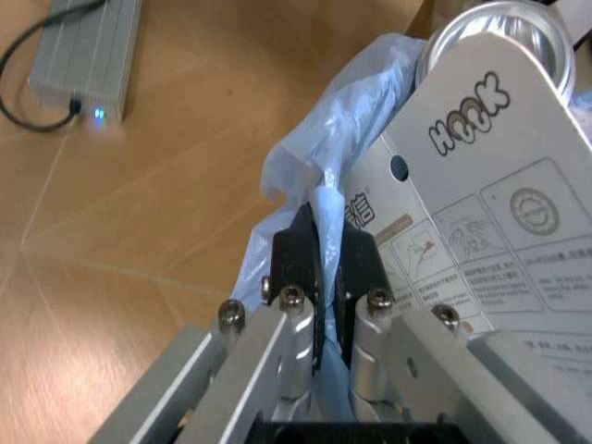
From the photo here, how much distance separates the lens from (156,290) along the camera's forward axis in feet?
1.66

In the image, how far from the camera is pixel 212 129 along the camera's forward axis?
63.5cm

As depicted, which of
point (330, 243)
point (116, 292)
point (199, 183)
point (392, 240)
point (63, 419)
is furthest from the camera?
point (199, 183)

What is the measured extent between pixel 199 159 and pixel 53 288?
0.29 metres

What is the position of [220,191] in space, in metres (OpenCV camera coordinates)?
(-0.148, -0.051, 0.600)

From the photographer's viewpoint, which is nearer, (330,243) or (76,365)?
(330,243)

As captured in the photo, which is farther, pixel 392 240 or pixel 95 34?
pixel 95 34

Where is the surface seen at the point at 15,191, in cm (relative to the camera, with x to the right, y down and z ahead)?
(-44.7, -4.0, 47.3)

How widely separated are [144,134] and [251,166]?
0.21 metres

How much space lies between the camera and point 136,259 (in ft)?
1.67

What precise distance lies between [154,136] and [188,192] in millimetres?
111

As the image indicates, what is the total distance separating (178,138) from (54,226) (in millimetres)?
238

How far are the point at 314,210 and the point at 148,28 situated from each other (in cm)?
71.2

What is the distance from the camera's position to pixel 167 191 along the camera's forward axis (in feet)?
1.84

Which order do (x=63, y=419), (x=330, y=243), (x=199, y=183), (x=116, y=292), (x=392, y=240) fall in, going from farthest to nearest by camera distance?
(x=199, y=183), (x=116, y=292), (x=63, y=419), (x=392, y=240), (x=330, y=243)

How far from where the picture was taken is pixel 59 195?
495 mm

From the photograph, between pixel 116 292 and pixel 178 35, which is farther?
pixel 178 35

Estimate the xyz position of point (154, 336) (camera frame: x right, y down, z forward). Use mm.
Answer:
(-228, 135, 483)

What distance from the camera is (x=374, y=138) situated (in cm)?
13.0

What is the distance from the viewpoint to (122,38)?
22.59 inches

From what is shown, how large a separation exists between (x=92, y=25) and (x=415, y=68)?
0.65 m

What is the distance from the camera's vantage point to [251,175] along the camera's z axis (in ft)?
2.08

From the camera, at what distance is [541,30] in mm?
113
